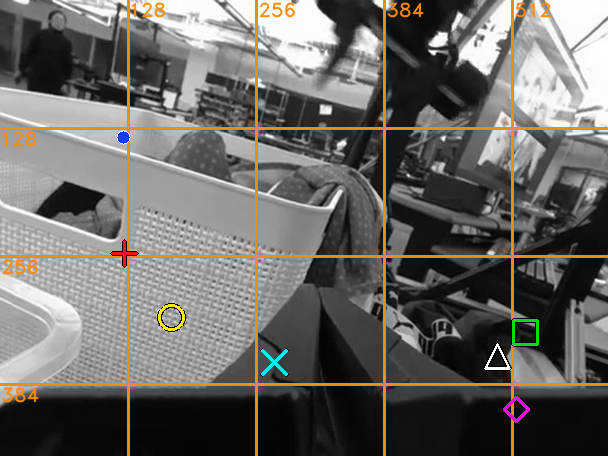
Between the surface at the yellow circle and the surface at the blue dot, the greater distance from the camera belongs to the surface at the blue dot.
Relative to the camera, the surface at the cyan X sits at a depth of 6.5 cm.
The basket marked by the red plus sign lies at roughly 22.0 cm from the camera.
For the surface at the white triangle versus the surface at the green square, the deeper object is the surface at the green square.
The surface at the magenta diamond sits 3.6 cm from the camera.
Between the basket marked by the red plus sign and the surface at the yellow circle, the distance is 4.4 cm.
